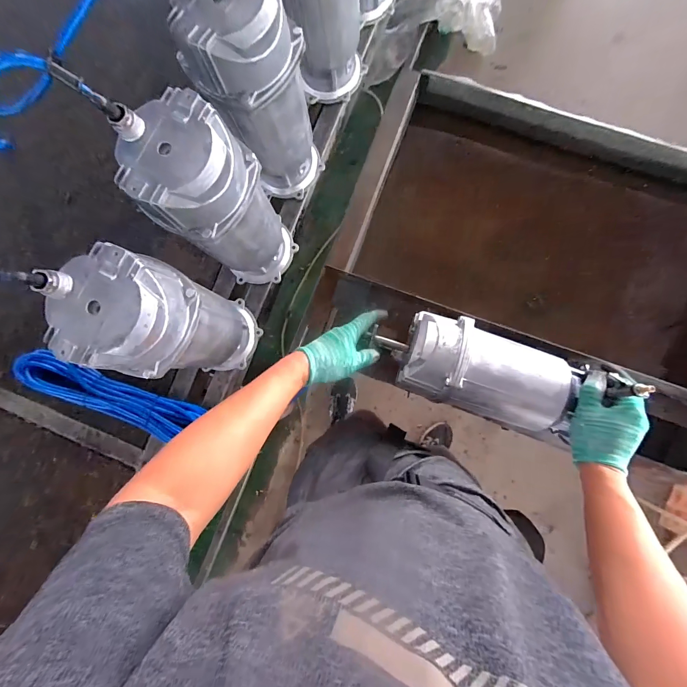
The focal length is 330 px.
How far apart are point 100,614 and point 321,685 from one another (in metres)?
0.147

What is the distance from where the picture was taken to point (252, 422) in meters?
0.406

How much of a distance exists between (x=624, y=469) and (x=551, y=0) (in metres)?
2.373

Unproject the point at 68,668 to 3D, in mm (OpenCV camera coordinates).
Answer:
(-146, 173, 178)

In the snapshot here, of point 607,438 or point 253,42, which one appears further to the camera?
point 607,438

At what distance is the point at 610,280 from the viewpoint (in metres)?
0.805

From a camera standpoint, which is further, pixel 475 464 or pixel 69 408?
pixel 475 464

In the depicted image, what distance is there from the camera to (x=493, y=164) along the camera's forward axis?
0.779 metres

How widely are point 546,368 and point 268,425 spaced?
0.401 metres

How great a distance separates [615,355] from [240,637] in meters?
0.915

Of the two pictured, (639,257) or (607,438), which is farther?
(639,257)

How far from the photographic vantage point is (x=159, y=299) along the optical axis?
0.335m

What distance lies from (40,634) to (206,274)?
0.536m

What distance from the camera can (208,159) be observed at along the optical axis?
0.335m

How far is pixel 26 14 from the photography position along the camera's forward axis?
745 millimetres

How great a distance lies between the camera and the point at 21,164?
63.8 centimetres

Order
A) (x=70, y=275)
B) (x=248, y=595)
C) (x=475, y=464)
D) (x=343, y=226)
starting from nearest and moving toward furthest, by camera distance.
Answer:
(x=248, y=595) → (x=70, y=275) → (x=343, y=226) → (x=475, y=464)

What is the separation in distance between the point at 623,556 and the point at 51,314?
0.640 m

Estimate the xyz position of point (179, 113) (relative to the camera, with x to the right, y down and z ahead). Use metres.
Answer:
(-0.164, -0.230, 0.335)

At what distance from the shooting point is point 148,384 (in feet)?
2.116

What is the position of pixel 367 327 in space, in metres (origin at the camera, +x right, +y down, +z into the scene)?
(0.037, -0.025, 0.530)

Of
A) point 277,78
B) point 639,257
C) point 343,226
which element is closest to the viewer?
point 277,78

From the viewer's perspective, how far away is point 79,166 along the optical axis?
2.318ft
